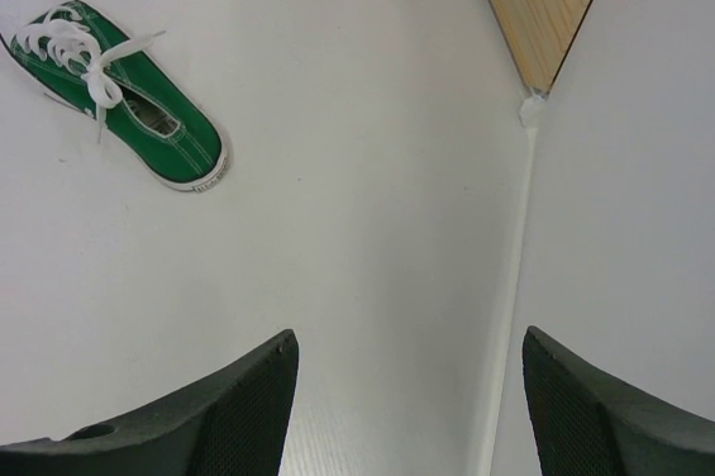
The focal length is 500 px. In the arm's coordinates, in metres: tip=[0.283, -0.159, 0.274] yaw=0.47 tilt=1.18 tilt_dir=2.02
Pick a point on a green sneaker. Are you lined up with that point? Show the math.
Green sneaker: at (96, 71)
Where the gripper would land if it went straight down: (397, 397)
Error right in the picture ≈ -0.228 m
Error up in the picture ≈ 0.233 m
Picture right, in the arm's axes = (cos(yaw), sin(yaw)) = (cos(0.47), sin(0.47)) = (0.892, 0.453)
Picture up, in the arm's axes = (-sin(yaw), cos(yaw)) = (-0.453, 0.892)
Move = error right · picture right + error up · picture up = -0.228 · (0.892, 0.453) + 0.233 · (-0.453, 0.892) = (-0.309, 0.105) m
Target = tip + move = (0.283, -0.159) + (-0.309, 0.105) = (-0.026, -0.054) m
Length of the move = √((-0.309)² + 0.105²) = 0.326 m
Lined up (within 0.02 m)? 0.326 ≥ 0.02, so no
